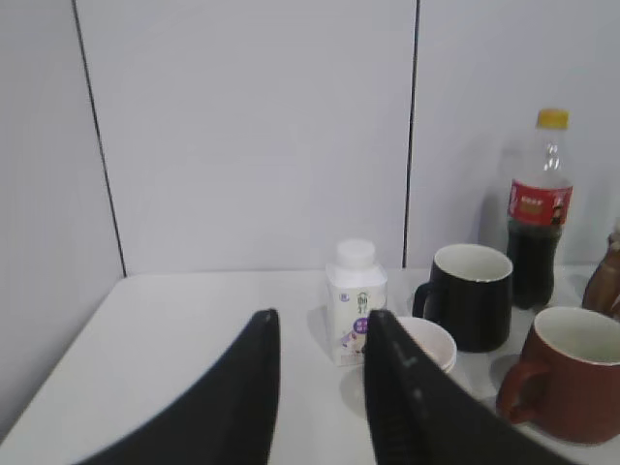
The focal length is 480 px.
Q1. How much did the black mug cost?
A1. The photo can't tell us that.

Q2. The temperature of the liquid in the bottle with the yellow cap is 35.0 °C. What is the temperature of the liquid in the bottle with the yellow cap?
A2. The liquid in that bottle is at 35.0 °C.

Q3. Estimate the true distance between the point at (x=430, y=342) and the surface at (x=133, y=361). I need it in cm. Round it.
A3. 31 centimeters.

Q4. Tell me how much more distant the surface at (x=343, y=45) is than the point at (x=430, y=342). I need it in cm. Round it.
A4. 16 centimeters.

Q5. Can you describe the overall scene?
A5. Several items, including mugs and bottles, are grouped on the right side of a white surface in front of plain white panels. The left side of the surface is empty, and two dark gripper fingers reach in from the bottom of the view.

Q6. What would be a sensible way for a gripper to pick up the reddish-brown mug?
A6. Grip it gently by its handle or across its sides, keeping it upright in case there is something inside.

Q7. please estimate depth for the surface at (x=133, y=361)
I need it in cm. Round it.
A7. 50 centimeters.

